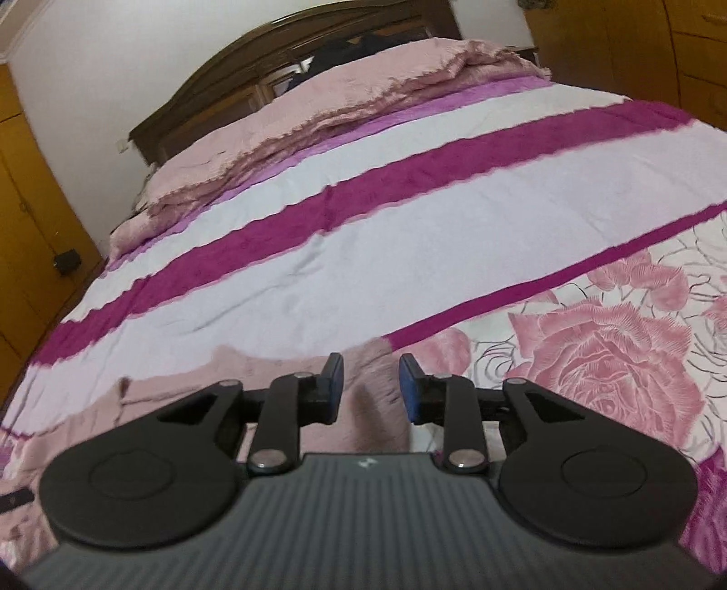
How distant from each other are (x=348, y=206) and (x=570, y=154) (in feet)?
0.994

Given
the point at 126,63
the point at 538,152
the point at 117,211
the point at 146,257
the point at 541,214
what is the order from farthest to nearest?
the point at 117,211 > the point at 126,63 > the point at 146,257 > the point at 538,152 > the point at 541,214

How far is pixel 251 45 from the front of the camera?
1496 mm

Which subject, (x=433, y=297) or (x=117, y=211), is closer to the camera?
(x=433, y=297)

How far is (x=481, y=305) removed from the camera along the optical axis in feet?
0.715

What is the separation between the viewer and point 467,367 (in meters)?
0.186

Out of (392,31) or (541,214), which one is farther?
(392,31)

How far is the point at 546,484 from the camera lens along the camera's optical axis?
4.5 centimetres

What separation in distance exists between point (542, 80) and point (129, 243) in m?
1.451

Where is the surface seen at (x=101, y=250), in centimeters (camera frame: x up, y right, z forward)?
(25.0, -220.1, 212.9)

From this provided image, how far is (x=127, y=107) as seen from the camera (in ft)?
5.247

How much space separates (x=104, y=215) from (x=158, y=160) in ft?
2.641

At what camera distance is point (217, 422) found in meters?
0.066

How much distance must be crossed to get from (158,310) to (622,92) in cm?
183.9

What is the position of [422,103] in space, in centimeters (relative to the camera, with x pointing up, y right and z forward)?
(52.2, 15.7, 88.9)

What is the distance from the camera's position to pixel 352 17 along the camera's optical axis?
1463 millimetres

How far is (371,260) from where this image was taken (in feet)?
1.026

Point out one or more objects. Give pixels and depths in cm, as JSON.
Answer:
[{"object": "headboard", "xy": [219, 86], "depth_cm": 160.8}]
